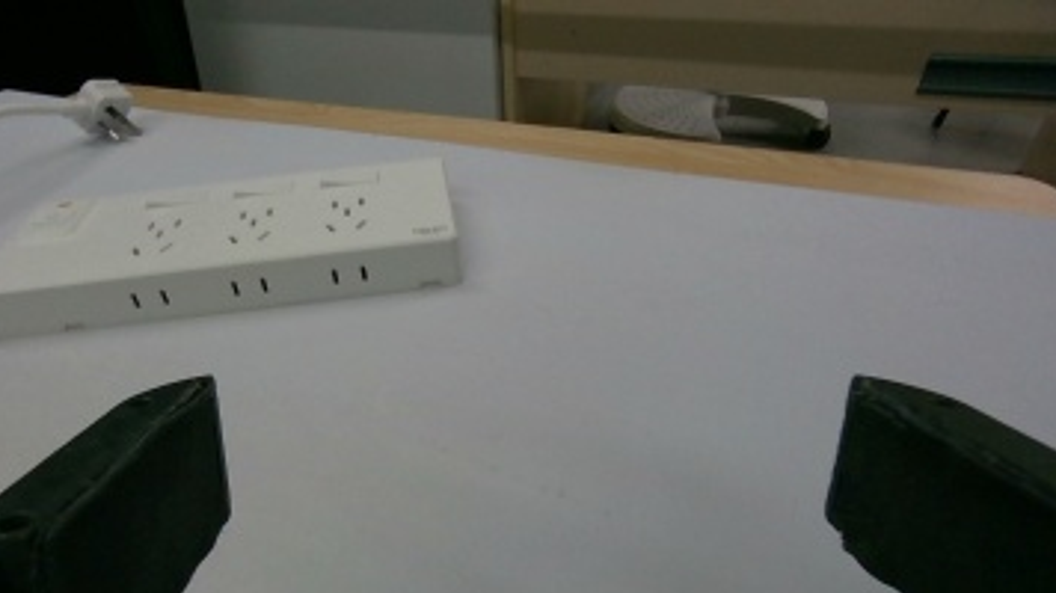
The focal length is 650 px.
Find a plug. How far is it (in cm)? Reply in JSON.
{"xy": [105, 99], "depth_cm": 45.0}
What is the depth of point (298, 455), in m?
0.217
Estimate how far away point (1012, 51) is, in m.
1.085
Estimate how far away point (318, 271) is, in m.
0.279
